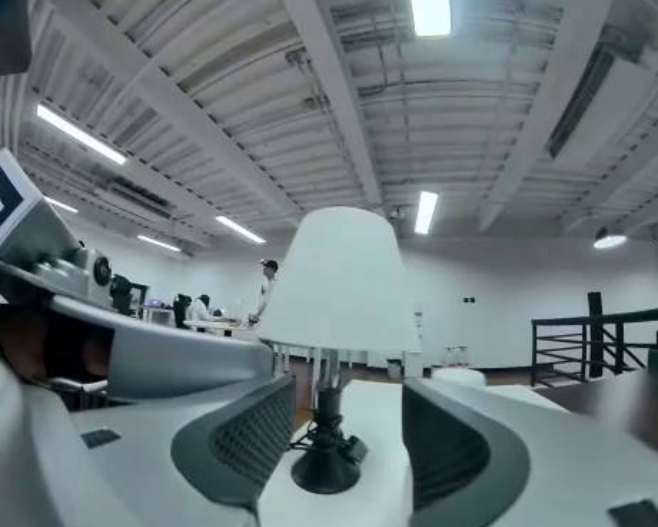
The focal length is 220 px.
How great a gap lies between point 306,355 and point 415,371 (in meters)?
2.110

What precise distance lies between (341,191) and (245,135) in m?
1.565

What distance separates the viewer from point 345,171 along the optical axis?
2756mm

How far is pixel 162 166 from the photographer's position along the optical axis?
8.853ft

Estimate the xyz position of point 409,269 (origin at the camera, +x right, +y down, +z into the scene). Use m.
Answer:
(1.416, 0.111, 3.609)

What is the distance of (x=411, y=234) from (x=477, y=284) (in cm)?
147.6

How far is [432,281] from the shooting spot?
11.271 ft

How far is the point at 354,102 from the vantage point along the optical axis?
148.6cm

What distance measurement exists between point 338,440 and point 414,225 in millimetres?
3977

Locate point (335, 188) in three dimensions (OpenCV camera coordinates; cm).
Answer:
(8.5, -113.7, 317.0)

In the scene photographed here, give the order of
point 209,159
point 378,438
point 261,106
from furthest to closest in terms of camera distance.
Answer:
1. point 209,159
2. point 261,106
3. point 378,438

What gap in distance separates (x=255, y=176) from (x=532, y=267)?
15.473ft

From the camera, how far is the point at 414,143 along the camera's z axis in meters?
2.118

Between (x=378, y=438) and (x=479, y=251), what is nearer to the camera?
(x=378, y=438)

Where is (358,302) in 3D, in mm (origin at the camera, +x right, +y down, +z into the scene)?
(29, 40, 212)

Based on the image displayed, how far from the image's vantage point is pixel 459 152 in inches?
81.87

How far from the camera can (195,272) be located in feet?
17.244

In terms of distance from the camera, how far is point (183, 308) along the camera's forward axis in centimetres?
323.1

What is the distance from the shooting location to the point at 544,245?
2826 mm

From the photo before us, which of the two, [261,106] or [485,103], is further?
[261,106]

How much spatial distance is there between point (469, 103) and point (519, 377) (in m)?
3.657

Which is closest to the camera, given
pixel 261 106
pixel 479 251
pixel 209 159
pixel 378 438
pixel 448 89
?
pixel 378 438

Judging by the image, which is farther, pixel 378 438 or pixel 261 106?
pixel 261 106
